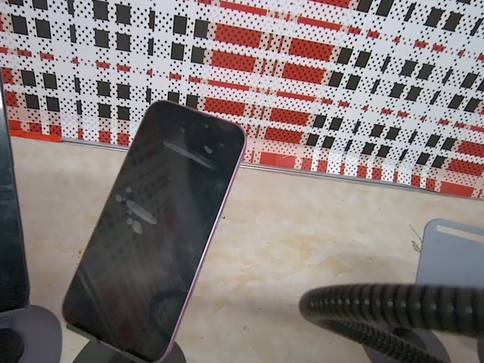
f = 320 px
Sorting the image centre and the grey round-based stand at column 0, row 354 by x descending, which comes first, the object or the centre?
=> the centre
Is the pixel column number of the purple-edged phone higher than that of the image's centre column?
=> no
